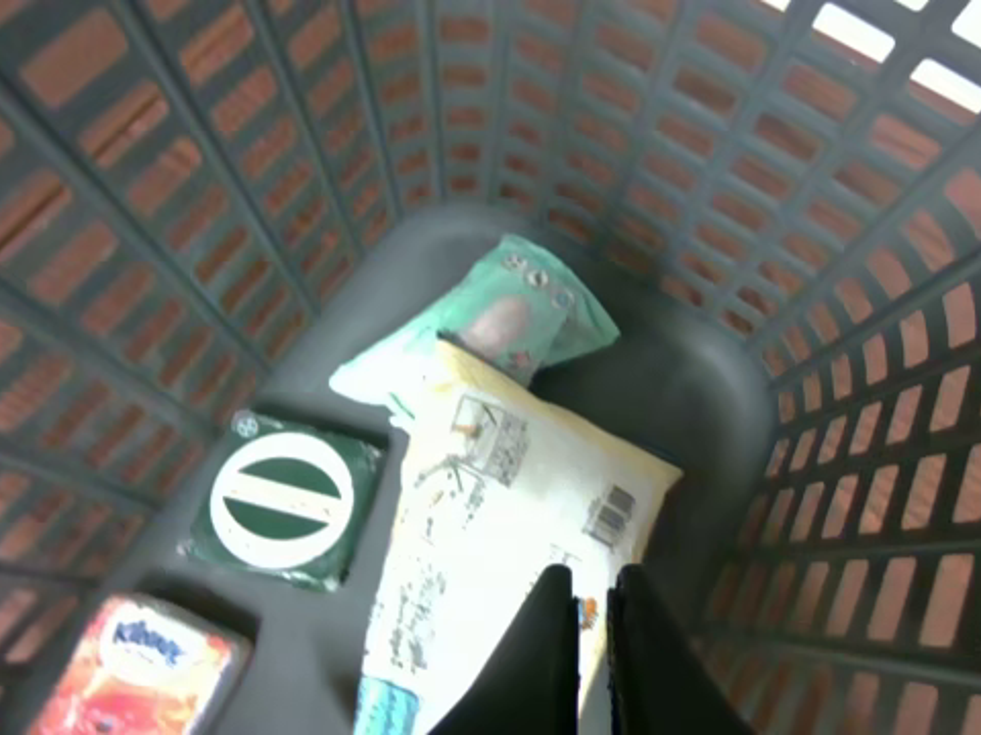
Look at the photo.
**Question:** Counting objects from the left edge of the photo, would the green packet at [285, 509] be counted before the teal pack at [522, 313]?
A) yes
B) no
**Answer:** A

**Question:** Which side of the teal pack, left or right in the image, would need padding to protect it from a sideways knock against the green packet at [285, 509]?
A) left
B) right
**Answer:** A

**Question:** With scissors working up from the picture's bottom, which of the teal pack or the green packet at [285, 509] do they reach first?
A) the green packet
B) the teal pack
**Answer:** A

